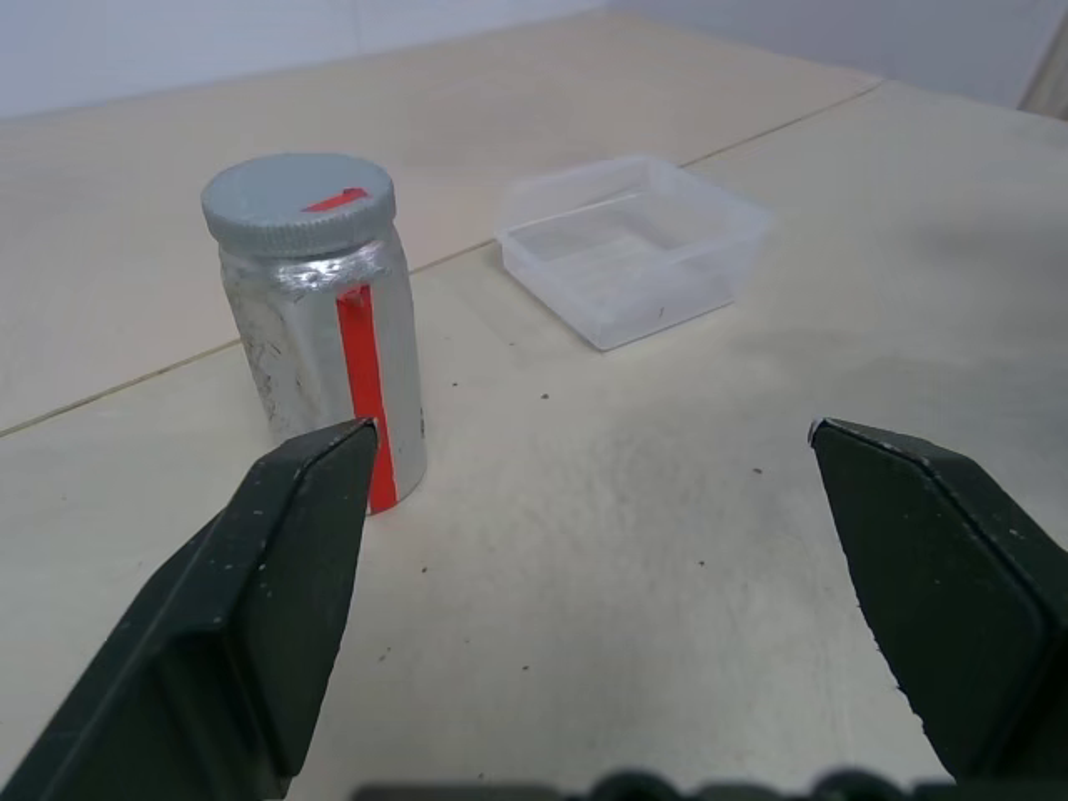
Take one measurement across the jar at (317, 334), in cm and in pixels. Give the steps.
True size ≈ 4.9 cm
Endpoints: (244, 347), (412, 319)
Size in the image = √((412 − 244)² + (347 − 319)²) = 170 px
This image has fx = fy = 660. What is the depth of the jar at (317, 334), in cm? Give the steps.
Depth = focal length × true size / size in the image = 660 × 4.9 / 170 = 19.0 cm
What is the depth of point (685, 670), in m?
0.191
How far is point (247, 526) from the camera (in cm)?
6.7
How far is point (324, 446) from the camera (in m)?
0.084
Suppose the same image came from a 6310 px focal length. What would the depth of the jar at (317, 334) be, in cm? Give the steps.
Depth = focal length × true size / size in the image = 6310 × 4.9 / 170 = 181.9 cm
